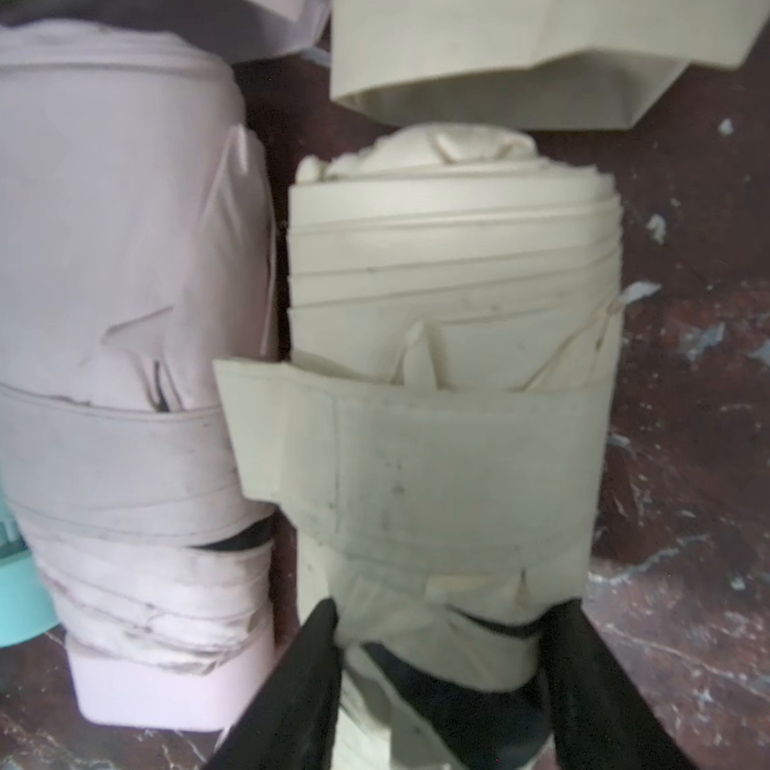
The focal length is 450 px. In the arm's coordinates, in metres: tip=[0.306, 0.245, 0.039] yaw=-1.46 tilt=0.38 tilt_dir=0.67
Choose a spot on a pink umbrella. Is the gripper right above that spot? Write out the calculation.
Pink umbrella: at (101, 314)
Spot straight below the gripper: (445, 618)
Gap right in the picture ≈ -0.065 m
Gap up in the picture ≈ 0.060 m
Picture right, in the arm's axes = (cos(yaw), sin(yaw)) = (cos(-1.46), sin(-1.46)) = (0.111, -0.994)
Picture up, in the arm's axes = (-sin(yaw), cos(yaw)) = (0.994, 0.111)
Move = gap right × picture right + gap up × picture up = -0.065 × (0.111, -0.994) + 0.060 × (0.994, 0.111) = (0.052, 0.071) m
Target = tip + move = (0.306, 0.245) + (0.052, 0.071) = (0.358, 0.316) m
Distance to move = √(0.052² + 0.071²) = 0.088 m
Lined up (within 0.02 m)? 0.088 ≥ 0.02, so no
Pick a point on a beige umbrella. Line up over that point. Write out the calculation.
Beige umbrella: at (451, 381)
Spot straight below the gripper: (445, 618)
Gap right in the picture ≈ 0.005 m
Gap up in the picture ≈ 0.051 m
Picture right, in the arm's axes = (cos(yaw), sin(yaw)) = (cos(-1.46), sin(-1.46)) = (0.111, -0.994)
Picture up, in the arm's axes = (-sin(yaw), cos(yaw)) = (0.994, 0.111)
Move = gap right × picture right + gap up × picture up = 0.005 × (0.111, -0.994) + 0.051 × (0.994, 0.111) = (0.051, 0.001) m
Target = tip + move = (0.306, 0.245) + (0.051, 0.001) = (0.357, 0.246) m
Distance to move = √(0.051² + 0.001²) = 0.051 m
Lined up already (within 0.02 m)? 0.051 ≥ 0.02, so no
